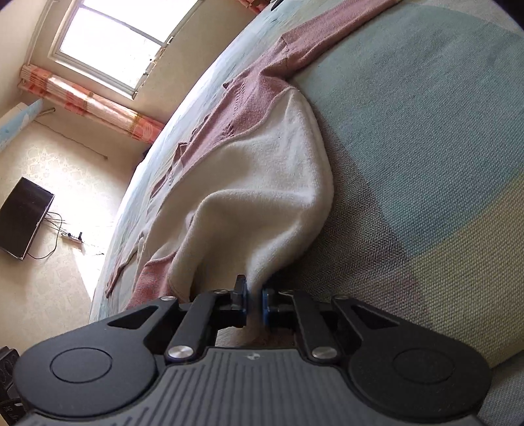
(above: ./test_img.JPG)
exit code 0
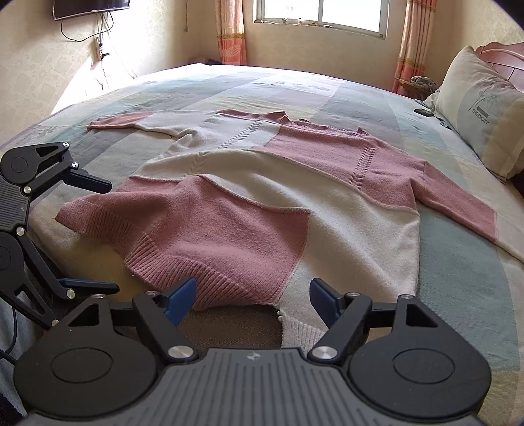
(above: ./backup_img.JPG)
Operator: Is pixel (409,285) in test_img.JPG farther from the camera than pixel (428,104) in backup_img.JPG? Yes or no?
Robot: No.
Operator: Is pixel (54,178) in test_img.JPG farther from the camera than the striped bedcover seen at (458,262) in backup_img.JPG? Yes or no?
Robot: Yes.
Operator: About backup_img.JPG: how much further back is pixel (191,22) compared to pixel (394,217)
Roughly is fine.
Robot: 1723 mm.
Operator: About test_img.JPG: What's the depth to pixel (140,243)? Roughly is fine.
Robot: 477 mm.
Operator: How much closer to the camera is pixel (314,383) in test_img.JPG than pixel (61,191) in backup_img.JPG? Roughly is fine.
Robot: 297 mm.
